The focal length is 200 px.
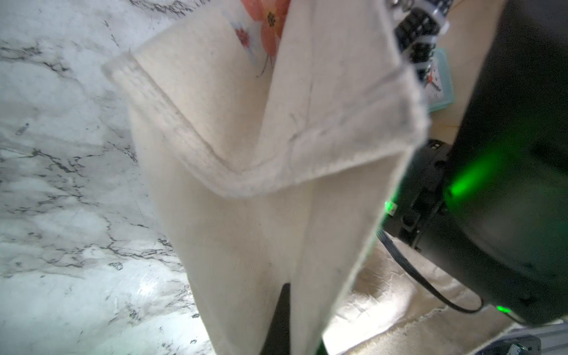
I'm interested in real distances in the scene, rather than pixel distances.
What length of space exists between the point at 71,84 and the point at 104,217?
105 mm

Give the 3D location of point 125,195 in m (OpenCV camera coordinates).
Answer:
(-0.143, 0.012, 0.172)

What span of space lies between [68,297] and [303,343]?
20.8cm

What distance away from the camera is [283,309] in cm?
7.6

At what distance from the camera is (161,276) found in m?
0.179

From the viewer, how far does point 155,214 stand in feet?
0.587

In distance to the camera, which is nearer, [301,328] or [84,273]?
[301,328]

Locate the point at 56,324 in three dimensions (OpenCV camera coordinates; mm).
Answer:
(-182, 104, 154)

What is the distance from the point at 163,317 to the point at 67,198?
0.399ft

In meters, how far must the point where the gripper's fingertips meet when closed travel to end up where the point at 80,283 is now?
0.184

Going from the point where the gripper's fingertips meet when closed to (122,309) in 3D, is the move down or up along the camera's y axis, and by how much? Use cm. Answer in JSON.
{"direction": "down", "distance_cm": 5.2}

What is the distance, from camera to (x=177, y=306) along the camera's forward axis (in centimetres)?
18.3

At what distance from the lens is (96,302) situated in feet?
0.534

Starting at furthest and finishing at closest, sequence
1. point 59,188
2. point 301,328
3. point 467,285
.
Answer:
point 59,188
point 467,285
point 301,328

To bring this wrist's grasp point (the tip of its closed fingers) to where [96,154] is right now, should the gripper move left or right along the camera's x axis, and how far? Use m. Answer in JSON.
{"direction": "left", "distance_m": 0.163}

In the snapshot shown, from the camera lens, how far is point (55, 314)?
154 mm

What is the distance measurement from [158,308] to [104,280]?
1.93 inches

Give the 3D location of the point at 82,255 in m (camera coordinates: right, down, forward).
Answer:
(-0.169, 0.056, 0.161)

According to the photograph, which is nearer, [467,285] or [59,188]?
[467,285]

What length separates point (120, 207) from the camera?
170mm

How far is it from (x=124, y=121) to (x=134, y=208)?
72 millimetres

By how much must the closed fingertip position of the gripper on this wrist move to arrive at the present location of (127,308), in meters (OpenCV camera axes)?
(-0.140, 0.052, 0.075)

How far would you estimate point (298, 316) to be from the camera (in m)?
0.071

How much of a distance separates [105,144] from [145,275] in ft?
0.367

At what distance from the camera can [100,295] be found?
0.537ft

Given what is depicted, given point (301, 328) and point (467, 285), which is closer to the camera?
point (301, 328)

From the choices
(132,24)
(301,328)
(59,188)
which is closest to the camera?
(301,328)
